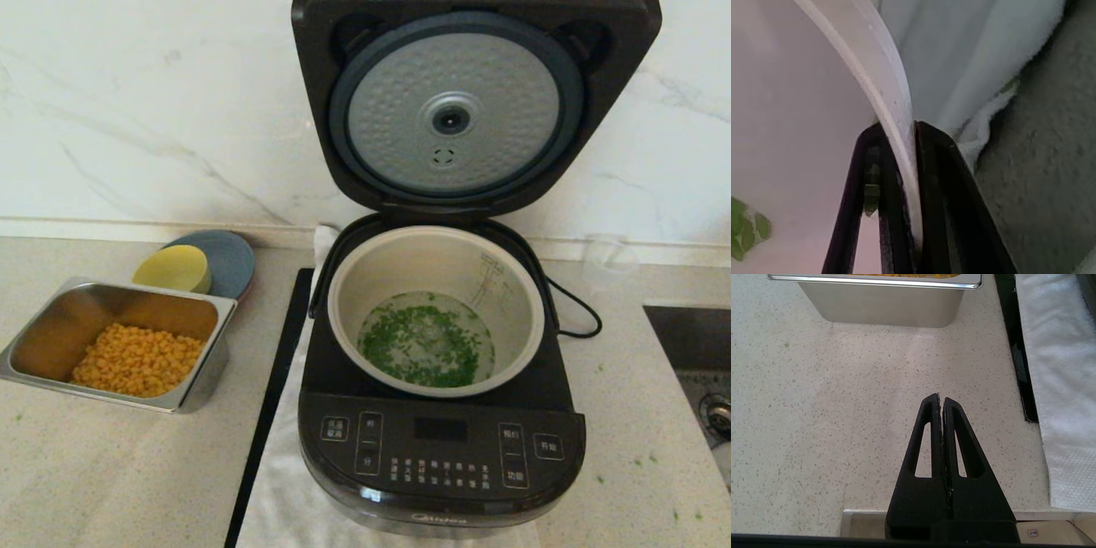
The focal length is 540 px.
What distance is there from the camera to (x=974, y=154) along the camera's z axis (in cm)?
38.0

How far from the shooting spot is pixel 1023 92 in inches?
14.20

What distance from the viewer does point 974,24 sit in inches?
13.71

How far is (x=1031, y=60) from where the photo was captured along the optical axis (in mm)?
364

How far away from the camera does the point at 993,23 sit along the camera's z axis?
345mm

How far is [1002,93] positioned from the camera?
37.0 centimetres

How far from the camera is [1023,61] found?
13.88 inches

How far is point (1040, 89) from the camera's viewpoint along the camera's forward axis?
1.096ft
